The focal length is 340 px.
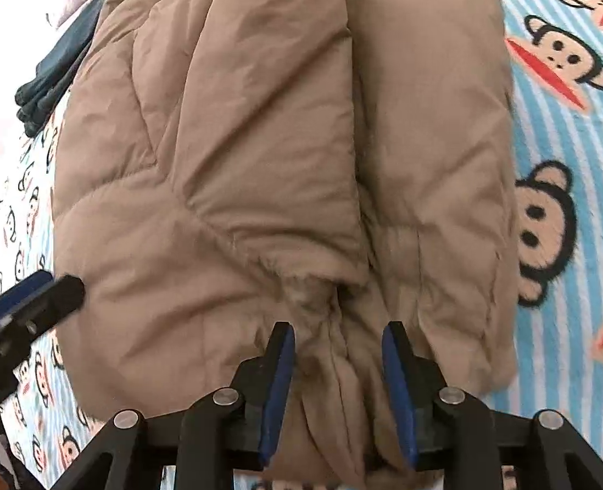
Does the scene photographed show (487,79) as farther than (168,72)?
No

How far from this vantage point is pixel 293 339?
0.11 meters

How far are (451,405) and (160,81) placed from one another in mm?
169

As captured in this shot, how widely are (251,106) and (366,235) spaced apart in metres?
0.07

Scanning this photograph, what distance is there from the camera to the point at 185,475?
0.05 m

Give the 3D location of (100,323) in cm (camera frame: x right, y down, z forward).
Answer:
(-9.2, 3.5, 12.9)

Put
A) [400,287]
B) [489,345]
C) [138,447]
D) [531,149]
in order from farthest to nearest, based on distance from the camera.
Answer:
[531,149] → [400,287] → [489,345] → [138,447]

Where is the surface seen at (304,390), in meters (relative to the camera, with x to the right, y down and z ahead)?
(0.000, 0.052, 0.113)

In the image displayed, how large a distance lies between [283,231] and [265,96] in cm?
5.1

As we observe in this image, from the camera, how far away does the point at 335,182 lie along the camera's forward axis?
4.71 inches

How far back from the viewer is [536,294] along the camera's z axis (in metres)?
0.14

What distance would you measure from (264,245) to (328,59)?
7.7cm

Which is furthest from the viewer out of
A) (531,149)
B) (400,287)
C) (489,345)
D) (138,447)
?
(531,149)

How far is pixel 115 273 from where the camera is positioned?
0.13 metres

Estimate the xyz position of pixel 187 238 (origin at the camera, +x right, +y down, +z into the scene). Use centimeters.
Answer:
(-4.4, -0.2, 12.5)

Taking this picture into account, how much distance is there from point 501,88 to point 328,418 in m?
0.13

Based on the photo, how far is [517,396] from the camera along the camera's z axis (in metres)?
0.14

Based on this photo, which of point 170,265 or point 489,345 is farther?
point 170,265

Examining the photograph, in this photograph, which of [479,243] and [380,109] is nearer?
[479,243]

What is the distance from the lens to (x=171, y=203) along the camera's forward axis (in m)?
0.13

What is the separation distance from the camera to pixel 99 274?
0.13m

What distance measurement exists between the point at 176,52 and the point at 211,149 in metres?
0.06

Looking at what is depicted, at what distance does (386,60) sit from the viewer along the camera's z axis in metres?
0.11
